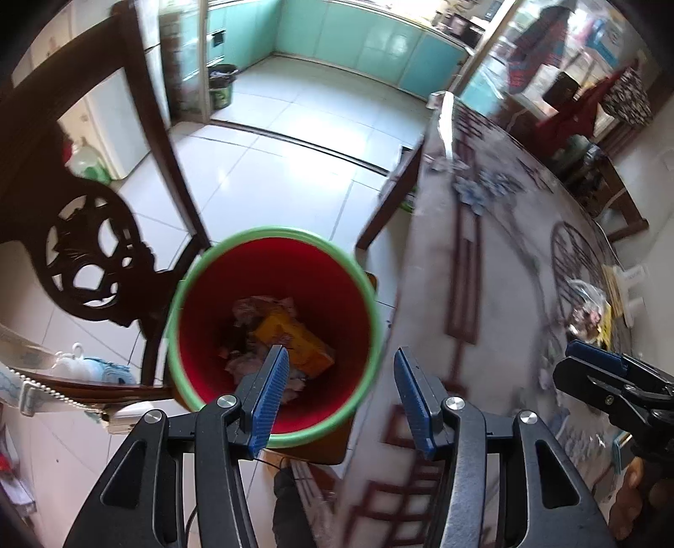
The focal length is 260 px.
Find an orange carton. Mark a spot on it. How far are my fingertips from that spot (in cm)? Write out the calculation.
Where the fingertips would meet: at (337, 352), depth ≈ 13.1 cm
Orange carton: at (310, 356), depth ≈ 42.1 cm
Ahead = object depth - fingertip depth = 42.1 - 13.1 = 29.0 cm
Right of the fingertips ≈ -4.6 cm
Down from the fingertips ≈ 8.6 cm
Total distance = √(ahead² + right² + down²) = √(29.0² + (-4.6)² + 8.6²) = 30.6 cm
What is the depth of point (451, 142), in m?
0.362
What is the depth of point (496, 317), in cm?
24.9
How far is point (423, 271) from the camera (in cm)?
25.9
